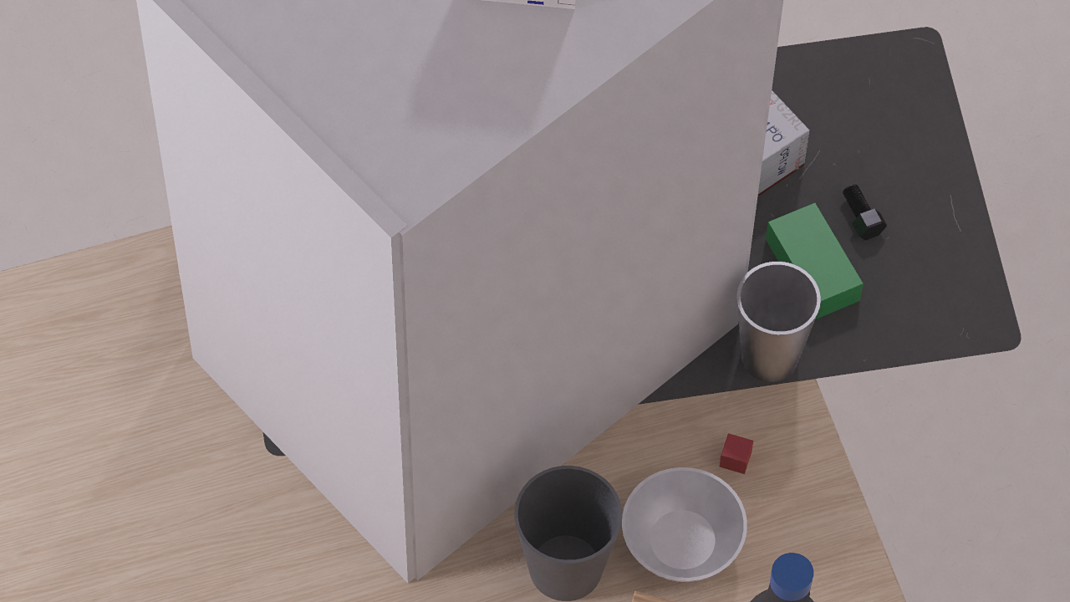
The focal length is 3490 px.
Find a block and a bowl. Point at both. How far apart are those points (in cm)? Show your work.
Block: at (816, 256), depth ≈ 312.4 cm
Bowl: at (684, 524), depth ≈ 302.6 cm
Difference in the image plane ≈ 26.4 cm
Depth difference = 312.4 - 302.6 = 9.8 cm
Distance = √(difference in the image plane² + depth difference²) = √(26.4² + 9.8²) = 28.2 cm
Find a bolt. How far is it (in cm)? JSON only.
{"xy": [863, 214], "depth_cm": 315.4}
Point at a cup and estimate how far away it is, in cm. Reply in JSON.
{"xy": [775, 318], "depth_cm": 309.9}
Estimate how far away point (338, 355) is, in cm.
275.4
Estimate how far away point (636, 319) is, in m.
2.936
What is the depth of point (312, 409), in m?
2.904
